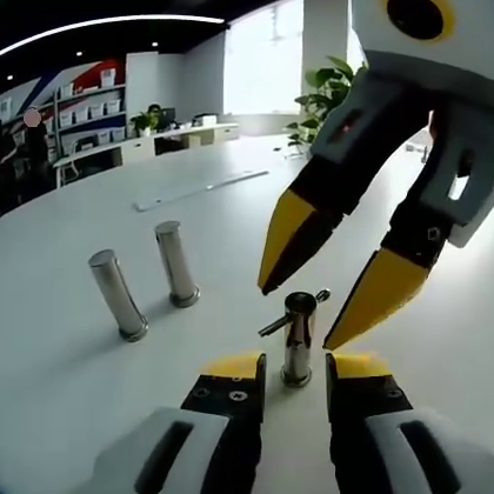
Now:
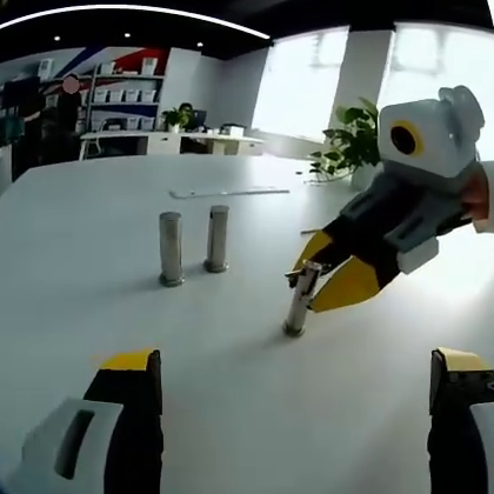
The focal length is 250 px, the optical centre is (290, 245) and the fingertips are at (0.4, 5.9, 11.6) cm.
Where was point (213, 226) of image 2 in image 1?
[164, 250]
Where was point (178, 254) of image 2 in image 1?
[128, 299]
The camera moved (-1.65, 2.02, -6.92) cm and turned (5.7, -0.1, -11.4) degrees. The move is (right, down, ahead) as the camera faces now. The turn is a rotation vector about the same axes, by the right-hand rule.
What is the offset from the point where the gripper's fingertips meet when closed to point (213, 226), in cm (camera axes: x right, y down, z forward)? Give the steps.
Match in image 1: (164, 250)
Lens distortion: too large to triangulate
Depth by eye ≈ 22.8 cm
Right of the camera ≈ -7.3 cm
Down from the camera ≈ -1.8 cm
Offset = (right, down, depth) - fingertips = (-7.3, -1.8, 22.8) - (0.4, 5.9, 11.6) = (-7.7, -7.7, 11.2) cm
Would the fingertips close on that exact spot? no
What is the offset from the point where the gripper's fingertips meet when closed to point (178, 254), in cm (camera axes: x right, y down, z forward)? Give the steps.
Match in image 1: (128, 299)
Lens distortion: too large to triangulate
Depth by eye ≈ 20.4 cm
Right of the camera ≈ -9.8 cm
Down from the camera ≈ 0.8 cm
Offset = (right, down, depth) - fingertips = (-9.8, 0.8, 20.4) - (0.4, 5.9, 11.6) = (-10.2, -5.1, 8.8) cm
Would the fingertips close on that exact spot? no
